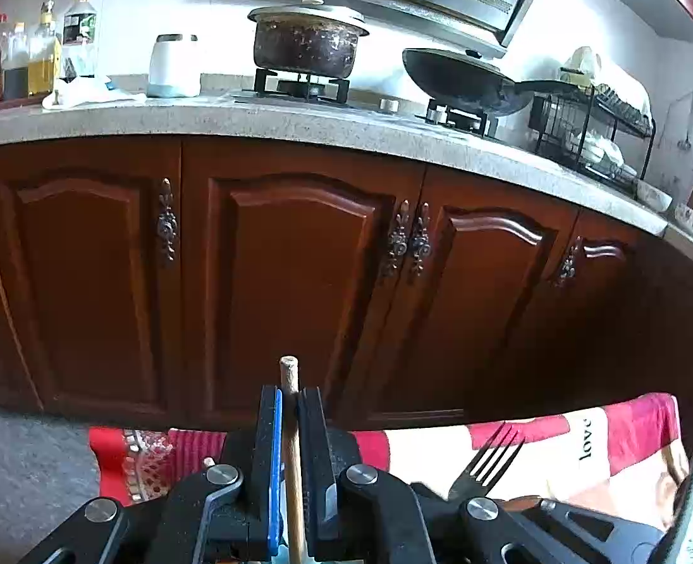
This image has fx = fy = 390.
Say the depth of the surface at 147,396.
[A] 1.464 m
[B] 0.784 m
[B]

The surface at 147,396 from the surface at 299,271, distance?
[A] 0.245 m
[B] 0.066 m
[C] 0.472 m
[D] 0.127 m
[C]

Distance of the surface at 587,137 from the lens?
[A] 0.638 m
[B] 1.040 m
[B]

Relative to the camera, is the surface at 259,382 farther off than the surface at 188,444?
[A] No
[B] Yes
[B]

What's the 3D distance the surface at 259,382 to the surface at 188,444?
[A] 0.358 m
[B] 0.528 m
[B]

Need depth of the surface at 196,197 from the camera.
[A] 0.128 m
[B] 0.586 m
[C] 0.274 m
[B]

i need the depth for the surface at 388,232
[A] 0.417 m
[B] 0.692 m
[B]

